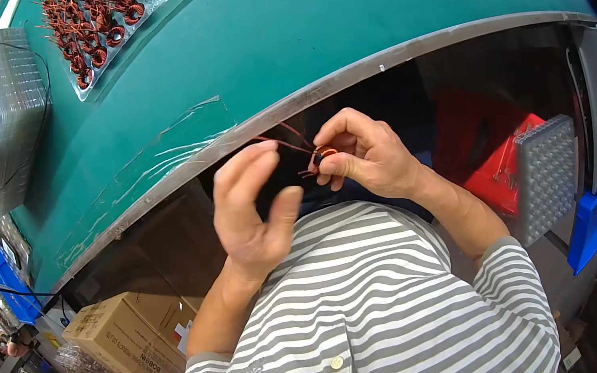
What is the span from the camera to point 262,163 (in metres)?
0.181

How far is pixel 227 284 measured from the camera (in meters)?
0.269

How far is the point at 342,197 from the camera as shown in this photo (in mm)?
379

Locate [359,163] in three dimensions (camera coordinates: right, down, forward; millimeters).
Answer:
(62, -24, 243)

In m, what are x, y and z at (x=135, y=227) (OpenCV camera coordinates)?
(-0.718, 0.167, 0.904)

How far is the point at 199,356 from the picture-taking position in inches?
10.01

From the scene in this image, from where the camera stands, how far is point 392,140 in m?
0.220

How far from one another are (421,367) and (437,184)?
197mm

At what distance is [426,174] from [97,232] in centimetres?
46.1

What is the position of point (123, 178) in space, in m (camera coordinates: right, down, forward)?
(-0.220, -0.016, 0.254)

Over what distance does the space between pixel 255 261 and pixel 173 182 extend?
0.133 m

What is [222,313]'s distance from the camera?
269 mm

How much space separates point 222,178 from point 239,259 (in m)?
0.076

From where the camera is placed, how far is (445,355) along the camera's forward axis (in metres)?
0.135

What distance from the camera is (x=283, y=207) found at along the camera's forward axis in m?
0.208

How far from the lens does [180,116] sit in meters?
0.233
